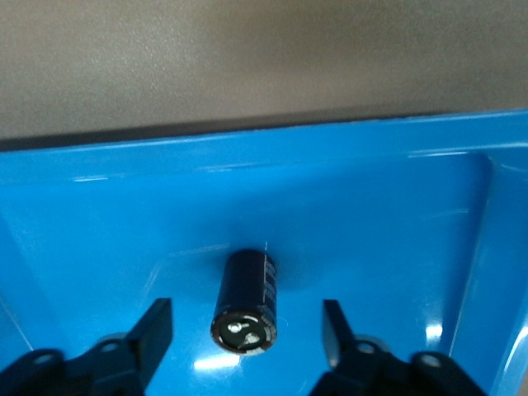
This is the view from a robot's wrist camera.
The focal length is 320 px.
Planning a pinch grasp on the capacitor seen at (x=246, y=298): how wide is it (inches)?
approx. 1 in
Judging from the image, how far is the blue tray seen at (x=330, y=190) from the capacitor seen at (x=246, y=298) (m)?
approx. 0.07 m
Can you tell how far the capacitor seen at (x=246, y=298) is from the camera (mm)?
approx. 145 mm
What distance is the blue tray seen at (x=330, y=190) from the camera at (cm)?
approx. 16 cm
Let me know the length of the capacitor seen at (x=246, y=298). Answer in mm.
approx. 53 mm
